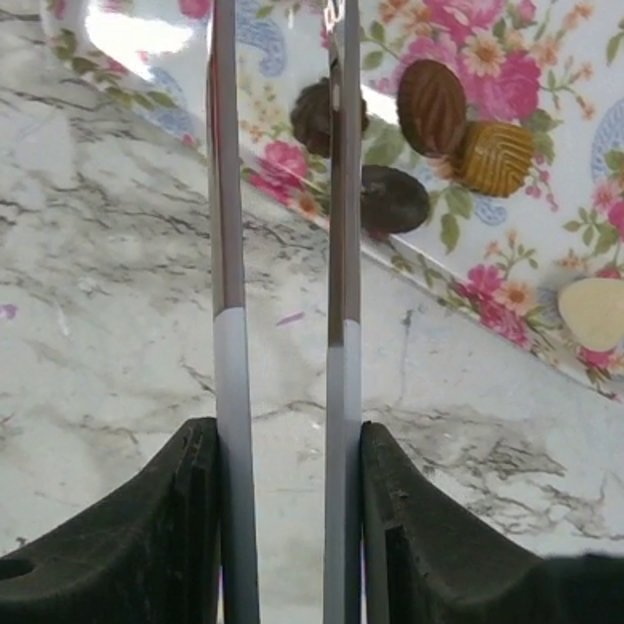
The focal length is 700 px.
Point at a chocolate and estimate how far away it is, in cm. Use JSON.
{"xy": [431, 106], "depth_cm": 25.6}
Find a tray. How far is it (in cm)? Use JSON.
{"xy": [532, 55], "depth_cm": 27.0}
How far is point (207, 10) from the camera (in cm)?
25.1
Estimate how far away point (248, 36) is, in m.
0.26
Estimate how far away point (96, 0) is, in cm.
24.5
